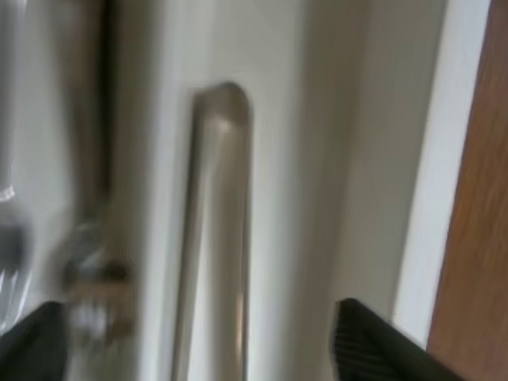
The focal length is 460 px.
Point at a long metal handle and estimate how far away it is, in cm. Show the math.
Location: (218, 246)
Edges: (182, 247), (248, 249)
Size in pixels = √((248 − 182)² + (249 − 247)²) = 66 px
True size ≈ 3.2 cm
Distance from the camera = focal length × true size / size in pixels = 460 × 3.2 / 66 = 22.3 cm
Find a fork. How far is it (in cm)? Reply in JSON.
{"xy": [0, 232], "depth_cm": 21.6}
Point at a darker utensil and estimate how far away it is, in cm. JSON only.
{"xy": [98, 175], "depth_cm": 21.1}
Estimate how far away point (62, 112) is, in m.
0.207
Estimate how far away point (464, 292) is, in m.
0.236
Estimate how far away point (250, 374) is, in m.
0.236
